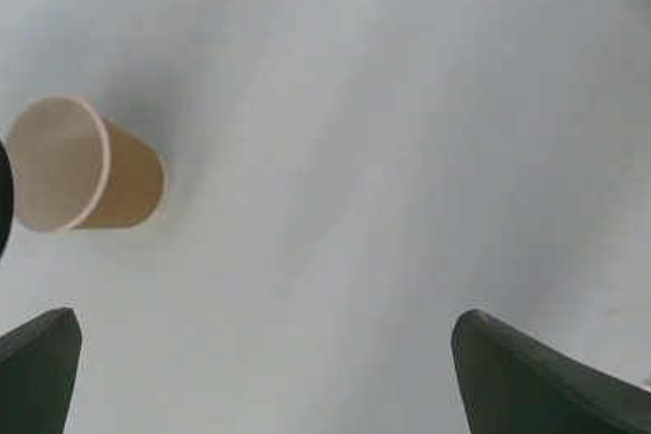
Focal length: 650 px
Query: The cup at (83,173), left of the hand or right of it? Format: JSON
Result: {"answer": "left"}
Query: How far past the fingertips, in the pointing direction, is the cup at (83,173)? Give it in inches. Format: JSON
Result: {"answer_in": 8.7}
